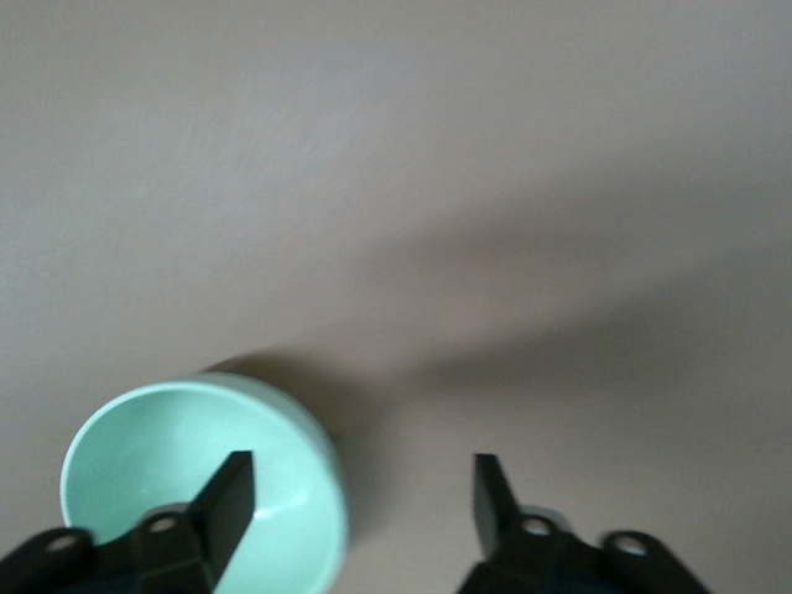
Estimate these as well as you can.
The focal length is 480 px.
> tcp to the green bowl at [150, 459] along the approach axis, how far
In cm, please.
8.4 centimetres
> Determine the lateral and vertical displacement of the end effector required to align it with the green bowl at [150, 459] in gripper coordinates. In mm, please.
left 119 millimetres, then down 35 millimetres
